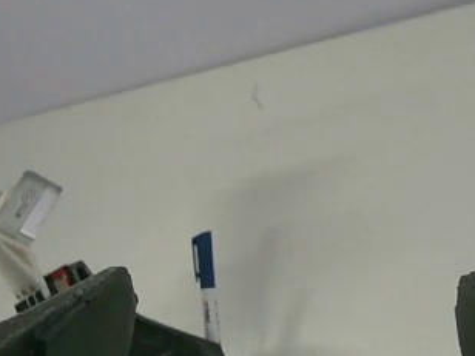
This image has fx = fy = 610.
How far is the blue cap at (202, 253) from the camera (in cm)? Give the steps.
Physical size ≈ 3.9 cm
Opposite edges: (200, 233), (206, 287)
Size in pixels = √((206 - 200)² + (287 - 233)²) = 54 px
Distance = focal length · physical size / size in pixels = 610 · 3.9 / 54 = 44.1 cm
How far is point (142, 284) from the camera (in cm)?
54.6
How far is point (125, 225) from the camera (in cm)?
59.5
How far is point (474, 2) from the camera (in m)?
0.568
